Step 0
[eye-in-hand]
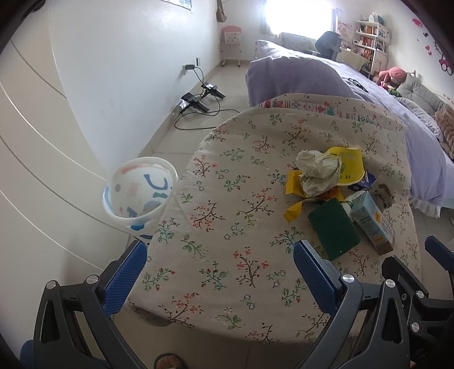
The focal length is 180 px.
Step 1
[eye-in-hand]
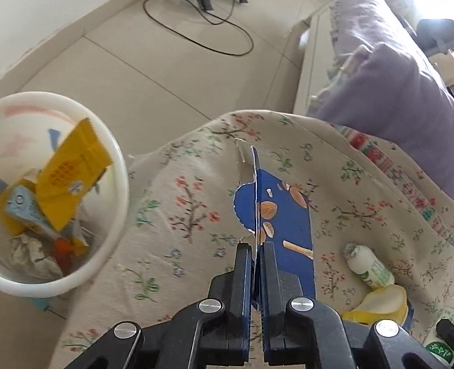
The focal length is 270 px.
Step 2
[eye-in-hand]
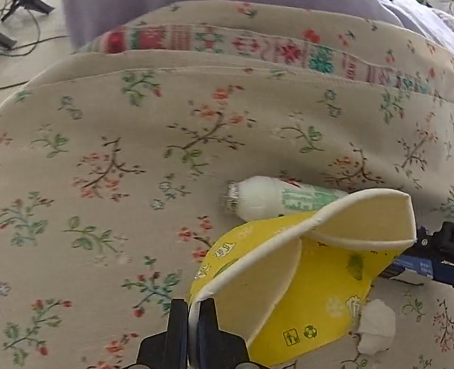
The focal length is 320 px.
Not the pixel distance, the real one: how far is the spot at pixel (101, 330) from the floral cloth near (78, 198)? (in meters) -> Somewhere around 0.104 meters.
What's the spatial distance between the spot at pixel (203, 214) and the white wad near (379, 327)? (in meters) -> I get 0.177 meters.
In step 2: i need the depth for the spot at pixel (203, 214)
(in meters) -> I'd estimate 0.255 meters.
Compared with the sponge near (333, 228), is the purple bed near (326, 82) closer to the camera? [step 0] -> No.
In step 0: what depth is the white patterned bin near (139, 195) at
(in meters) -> Its depth is about 0.495 meters.
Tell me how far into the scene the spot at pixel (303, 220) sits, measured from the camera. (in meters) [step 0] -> The depth is 0.287 meters.
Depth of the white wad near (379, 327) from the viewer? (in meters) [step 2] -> Roughly 0.229 meters.
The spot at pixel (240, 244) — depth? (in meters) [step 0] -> It's roughly 0.267 meters from the lens.
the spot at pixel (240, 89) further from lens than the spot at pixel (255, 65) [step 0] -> Yes.
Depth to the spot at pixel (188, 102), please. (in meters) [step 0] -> About 1.179 meters from the camera.
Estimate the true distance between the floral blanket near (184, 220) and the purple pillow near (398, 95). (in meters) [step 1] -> The distance is about 0.290 meters.
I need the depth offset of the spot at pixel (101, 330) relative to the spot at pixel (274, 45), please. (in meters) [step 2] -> Approximately -0.042 meters.
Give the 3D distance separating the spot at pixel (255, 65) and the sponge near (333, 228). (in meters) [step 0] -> I'd say 0.412 meters.
